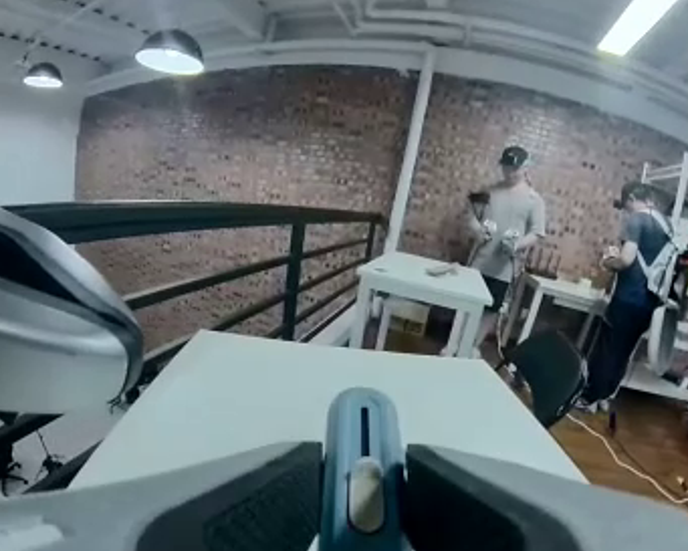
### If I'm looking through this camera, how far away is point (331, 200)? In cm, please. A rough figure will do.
296

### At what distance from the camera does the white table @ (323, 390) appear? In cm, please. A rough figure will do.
45

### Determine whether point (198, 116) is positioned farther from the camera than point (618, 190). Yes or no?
yes

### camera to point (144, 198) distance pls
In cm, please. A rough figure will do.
367

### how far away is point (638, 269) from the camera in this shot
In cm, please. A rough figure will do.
134

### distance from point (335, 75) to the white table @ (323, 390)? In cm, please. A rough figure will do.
308

